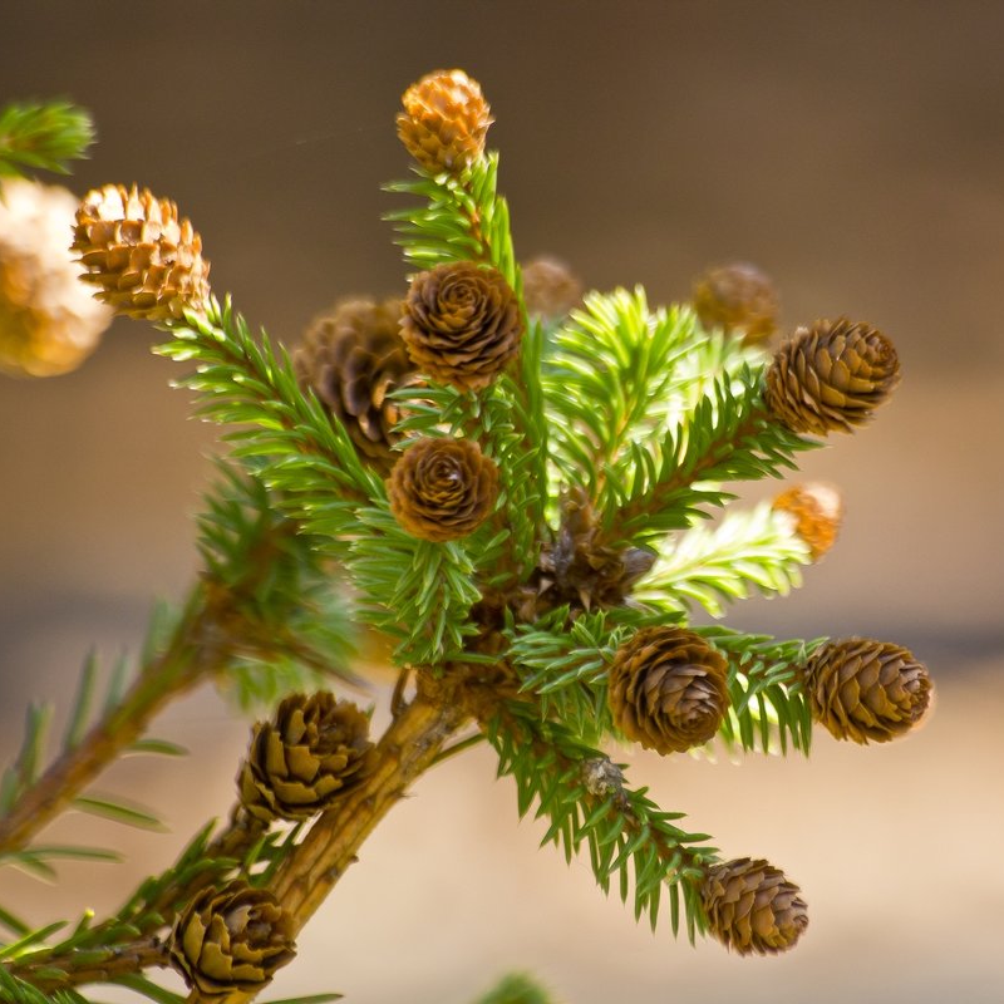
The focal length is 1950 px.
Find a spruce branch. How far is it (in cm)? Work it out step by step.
Position in the image: (601, 820)
Endpoints: (496, 717), (704, 919)
Span in the image = sqrt((704 - 496)^2 + (919 - 717)^2) = 290 px
Physical span ≈ 4.6 cm
Depth = focal length * physical span / span in the image = 1950 * 4.6 / 290 = 30.9 cm
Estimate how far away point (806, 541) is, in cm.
37.2
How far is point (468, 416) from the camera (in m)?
0.308
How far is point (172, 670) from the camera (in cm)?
38.4
